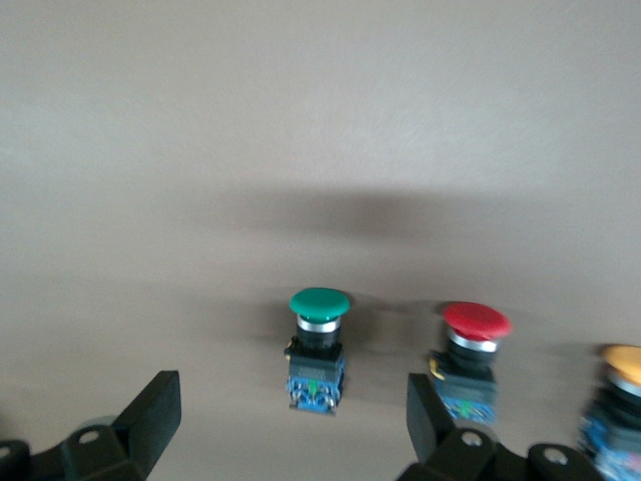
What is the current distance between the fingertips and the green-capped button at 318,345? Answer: 8.8 cm
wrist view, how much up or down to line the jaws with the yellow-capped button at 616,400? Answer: 4.5 cm down
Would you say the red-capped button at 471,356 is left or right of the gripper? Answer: right
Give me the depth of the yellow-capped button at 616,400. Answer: 23.5 cm
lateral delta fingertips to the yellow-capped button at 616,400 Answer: 19.1 cm right
